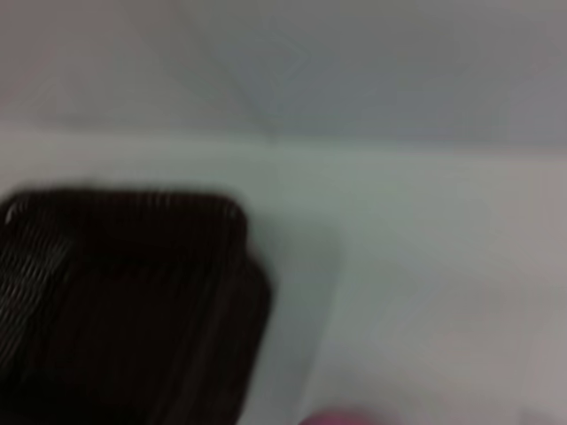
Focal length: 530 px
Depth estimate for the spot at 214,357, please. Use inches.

about 15.7 in

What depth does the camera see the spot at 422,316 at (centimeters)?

about 43.9 cm

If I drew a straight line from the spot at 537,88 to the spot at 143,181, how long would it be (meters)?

about 0.430 m

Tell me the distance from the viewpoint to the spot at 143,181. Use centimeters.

about 64.1 cm

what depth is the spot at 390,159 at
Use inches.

about 21.2 in

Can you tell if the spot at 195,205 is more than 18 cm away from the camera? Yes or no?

yes

